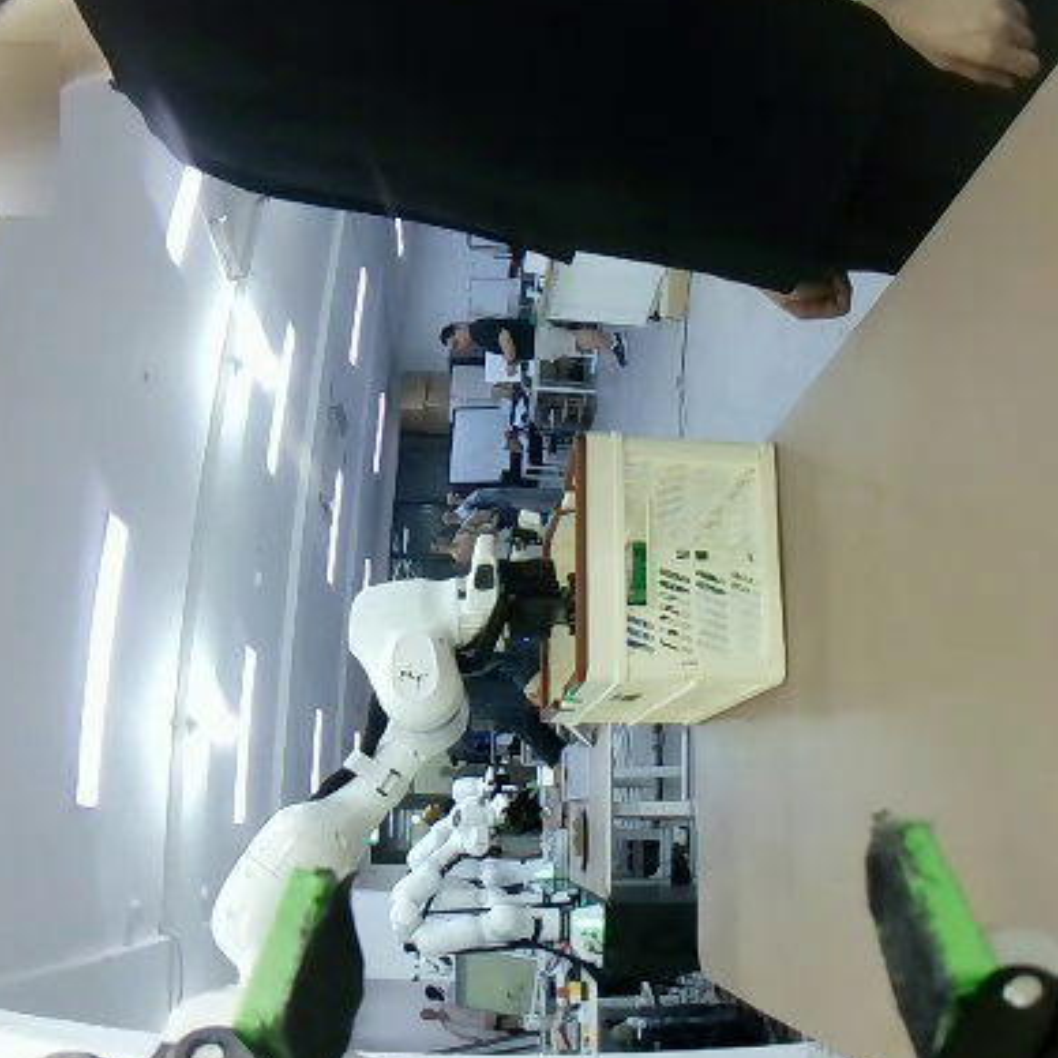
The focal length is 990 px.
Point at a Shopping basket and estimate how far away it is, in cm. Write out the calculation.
Position in the image: (693, 587)
Endpoints: (585, 578), (781, 588)
Span in pixels = √((781 − 585)² + (588 − 578)²) = 196 px
Actual span ≈ 17.5 cm
Distance from the camera = focal length × actual span ÷ span in pixels = 990 × 17.5 ÷ 196 = 88.4 cm
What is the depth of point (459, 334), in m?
4.69
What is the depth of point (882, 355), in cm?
71.0
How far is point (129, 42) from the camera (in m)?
0.53
